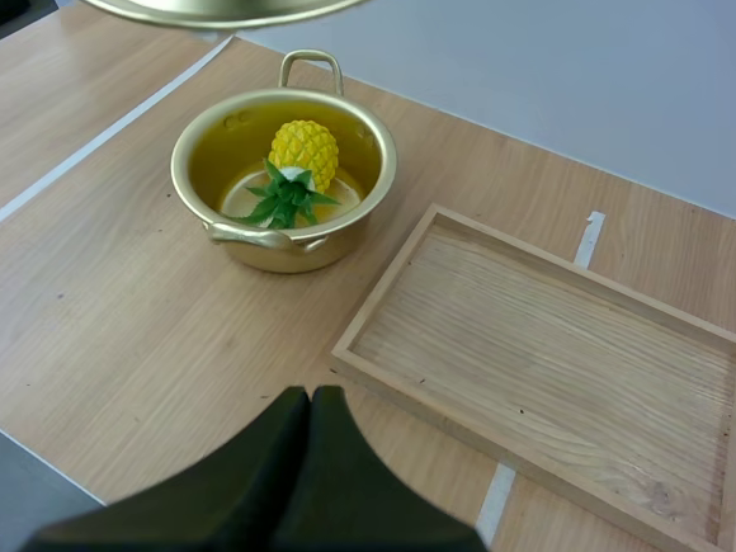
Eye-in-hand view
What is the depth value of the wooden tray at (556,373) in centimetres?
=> About 34.0 cm from the camera.
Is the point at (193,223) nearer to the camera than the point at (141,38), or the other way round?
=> The point at (193,223) is in front.
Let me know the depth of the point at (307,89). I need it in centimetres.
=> 40.8 cm from the camera.
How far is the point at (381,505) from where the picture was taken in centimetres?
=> Approximately 6.2 cm.
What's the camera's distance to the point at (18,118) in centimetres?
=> The depth is 47.9 cm.
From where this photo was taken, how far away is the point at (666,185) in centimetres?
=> The camera is 45.4 cm from the point at (666,185).
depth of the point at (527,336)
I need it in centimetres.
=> The point at (527,336) sits about 35.6 cm away.
